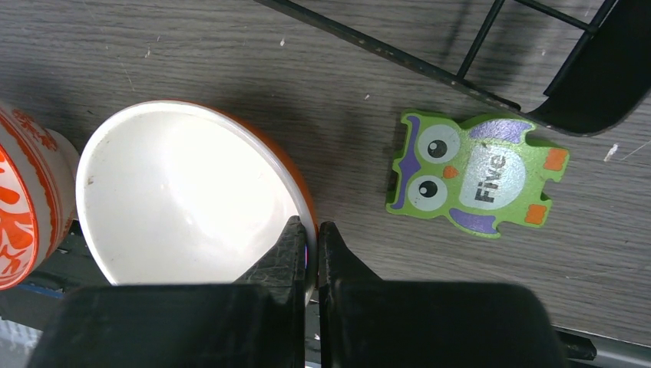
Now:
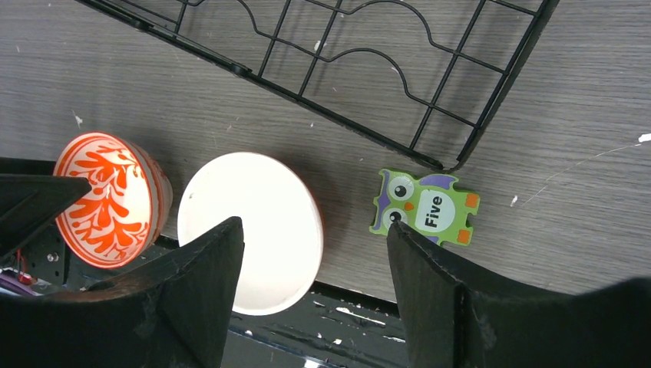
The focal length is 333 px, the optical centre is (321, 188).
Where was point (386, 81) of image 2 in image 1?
out of view
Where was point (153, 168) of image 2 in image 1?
[24, 133]
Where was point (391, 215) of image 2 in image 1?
[422, 186]
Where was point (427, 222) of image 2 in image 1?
[480, 195]
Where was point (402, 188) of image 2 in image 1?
[441, 143]
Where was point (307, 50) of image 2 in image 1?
out of view
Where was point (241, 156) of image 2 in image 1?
[162, 109]
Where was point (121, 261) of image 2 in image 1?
[11, 278]
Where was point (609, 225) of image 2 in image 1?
out of view
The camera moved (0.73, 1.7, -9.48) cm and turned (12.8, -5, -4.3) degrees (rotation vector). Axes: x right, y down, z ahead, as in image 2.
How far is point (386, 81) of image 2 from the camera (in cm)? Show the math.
In image 1: out of view, so can't triangulate
Estimated depth ≈ 24.9 cm
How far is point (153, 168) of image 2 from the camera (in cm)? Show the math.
In image 1: (24, 133)
Lens distortion: small
Corrected for the turn = (24, 133) rotated by (-12.8, 5, 4.3) degrees = (79, 190)
Parallax in x = 79 - 153 = -74 px
Pixels from centre = 79 - 321 = -242 px
Depth = (focal length × move right - pixels from centre × move ahead) / parallax = (333 × 0.73 - (-242) × (-9.48)) / (-74) = (243.09 - 2294.16) / (-74) = -2051.07 / (-74) = 27.7 cm
